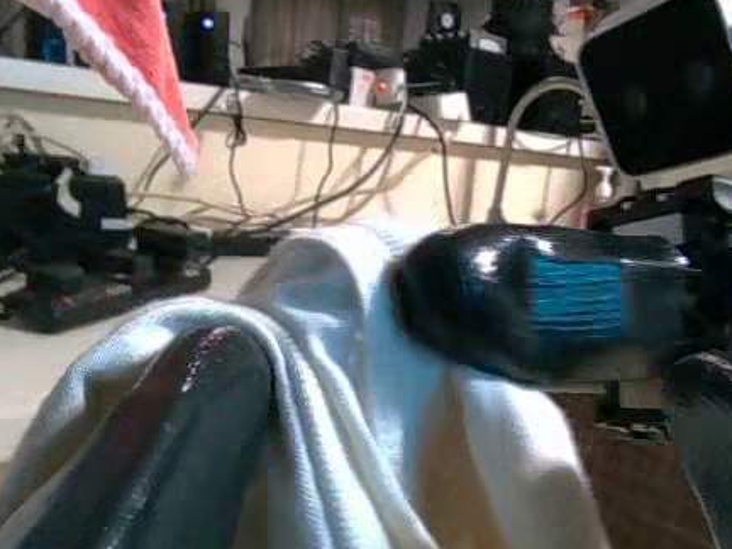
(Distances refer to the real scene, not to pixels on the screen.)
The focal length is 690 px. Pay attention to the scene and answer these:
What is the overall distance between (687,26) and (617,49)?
1.7 cm

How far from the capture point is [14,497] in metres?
0.092

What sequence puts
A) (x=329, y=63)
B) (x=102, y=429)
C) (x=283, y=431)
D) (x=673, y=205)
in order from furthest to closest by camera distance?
(x=329, y=63), (x=673, y=205), (x=283, y=431), (x=102, y=429)

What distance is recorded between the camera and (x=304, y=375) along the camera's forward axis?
0.323ft

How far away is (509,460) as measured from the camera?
104mm

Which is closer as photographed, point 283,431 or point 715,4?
point 283,431

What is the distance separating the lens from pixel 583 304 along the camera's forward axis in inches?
4.31

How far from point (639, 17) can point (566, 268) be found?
0.091 m

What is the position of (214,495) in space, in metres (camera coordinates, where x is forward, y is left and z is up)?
(0.075, 0.016, -0.024)

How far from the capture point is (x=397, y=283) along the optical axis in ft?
0.359

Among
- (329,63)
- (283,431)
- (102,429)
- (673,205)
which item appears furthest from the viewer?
(329,63)

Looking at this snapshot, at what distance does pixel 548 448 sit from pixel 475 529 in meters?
0.017

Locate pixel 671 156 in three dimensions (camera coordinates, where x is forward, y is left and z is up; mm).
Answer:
(172, -78, 30)

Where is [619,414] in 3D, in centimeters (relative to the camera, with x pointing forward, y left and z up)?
(15.0, -5.7, -3.2)

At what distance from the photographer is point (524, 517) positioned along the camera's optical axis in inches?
3.96

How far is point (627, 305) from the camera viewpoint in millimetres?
114

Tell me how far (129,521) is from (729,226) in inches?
4.94

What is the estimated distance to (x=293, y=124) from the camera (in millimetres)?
1036

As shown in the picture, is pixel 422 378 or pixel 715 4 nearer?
pixel 422 378

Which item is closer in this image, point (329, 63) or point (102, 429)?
point (102, 429)

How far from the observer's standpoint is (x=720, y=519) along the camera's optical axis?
3.21 inches

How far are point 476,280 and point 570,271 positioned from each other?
1.7cm
